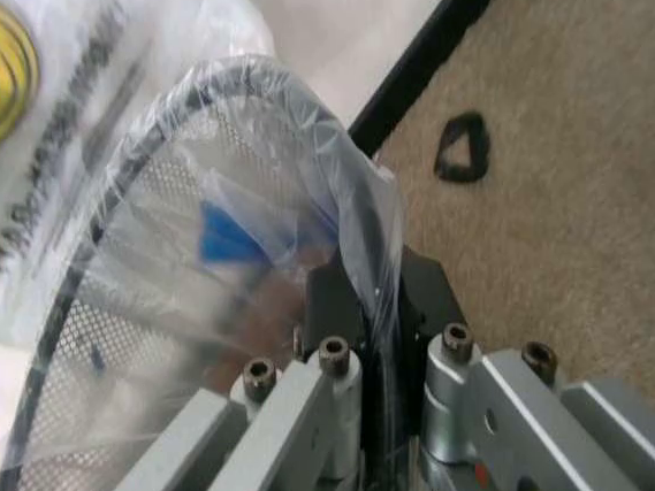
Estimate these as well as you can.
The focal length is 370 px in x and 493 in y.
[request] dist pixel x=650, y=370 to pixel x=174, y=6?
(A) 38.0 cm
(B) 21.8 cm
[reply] (A) 38.0 cm
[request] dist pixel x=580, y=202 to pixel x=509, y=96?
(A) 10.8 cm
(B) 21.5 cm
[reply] (A) 10.8 cm
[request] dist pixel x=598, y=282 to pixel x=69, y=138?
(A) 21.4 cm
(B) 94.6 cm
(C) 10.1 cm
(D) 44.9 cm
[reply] (D) 44.9 cm
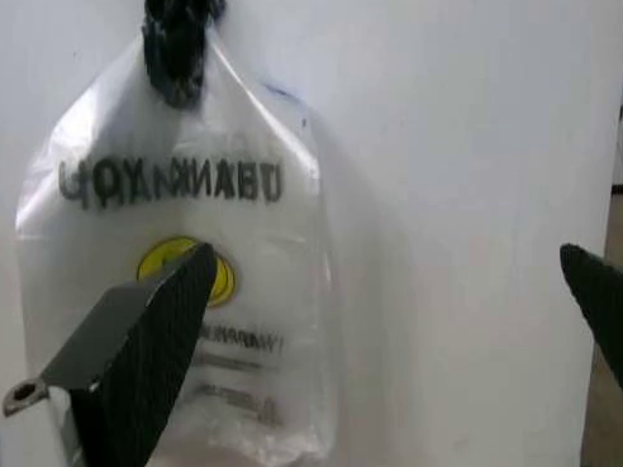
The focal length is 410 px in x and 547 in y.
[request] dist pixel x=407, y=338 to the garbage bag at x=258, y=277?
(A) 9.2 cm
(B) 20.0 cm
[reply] (B) 20.0 cm
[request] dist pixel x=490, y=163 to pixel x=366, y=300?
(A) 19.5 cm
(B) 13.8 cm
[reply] (A) 19.5 cm
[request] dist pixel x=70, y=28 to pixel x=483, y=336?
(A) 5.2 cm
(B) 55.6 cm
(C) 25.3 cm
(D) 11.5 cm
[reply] (B) 55.6 cm
